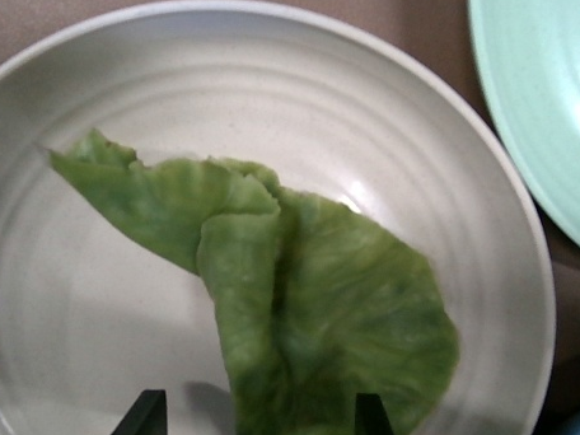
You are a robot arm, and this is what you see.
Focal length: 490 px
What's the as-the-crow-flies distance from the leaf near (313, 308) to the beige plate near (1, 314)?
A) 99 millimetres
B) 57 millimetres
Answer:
A) 99 millimetres
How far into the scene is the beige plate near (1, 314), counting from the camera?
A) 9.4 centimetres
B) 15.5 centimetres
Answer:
B) 15.5 centimetres
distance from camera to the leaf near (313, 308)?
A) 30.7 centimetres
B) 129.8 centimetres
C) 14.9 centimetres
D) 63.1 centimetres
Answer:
C) 14.9 centimetres
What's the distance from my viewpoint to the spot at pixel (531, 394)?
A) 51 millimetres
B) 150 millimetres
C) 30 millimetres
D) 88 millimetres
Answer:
B) 150 millimetres
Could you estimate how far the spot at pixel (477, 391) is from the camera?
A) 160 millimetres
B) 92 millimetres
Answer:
A) 160 millimetres
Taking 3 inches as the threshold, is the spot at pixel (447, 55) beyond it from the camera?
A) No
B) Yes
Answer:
B) Yes
